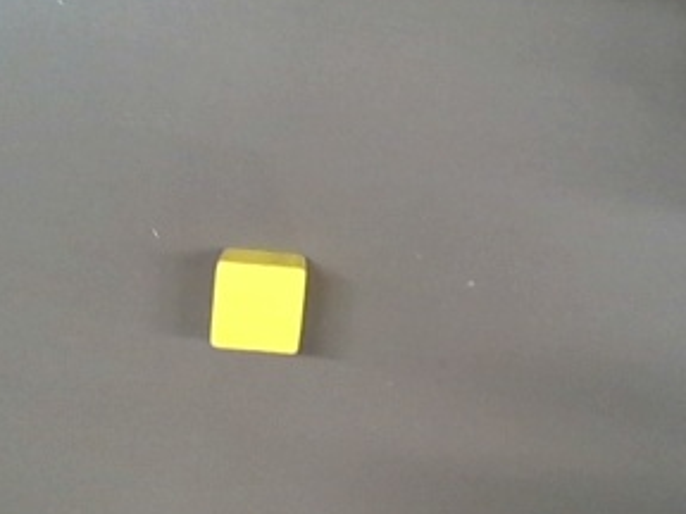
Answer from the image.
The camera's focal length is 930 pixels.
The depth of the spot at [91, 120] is 54 centimeters.
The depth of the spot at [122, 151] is 55 centimeters.
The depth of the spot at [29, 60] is 54 centimeters.
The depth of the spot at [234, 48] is 54 centimeters.
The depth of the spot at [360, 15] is 54 centimeters.
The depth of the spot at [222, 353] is 57 centimeters.
